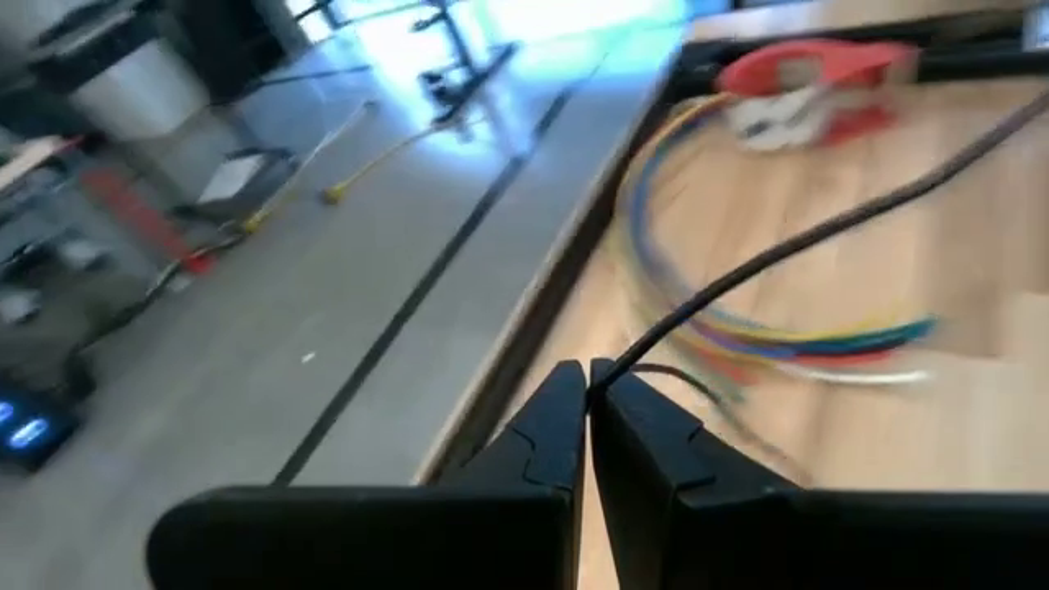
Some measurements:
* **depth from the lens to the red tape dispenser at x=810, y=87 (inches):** 16
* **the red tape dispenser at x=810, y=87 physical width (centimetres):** 9
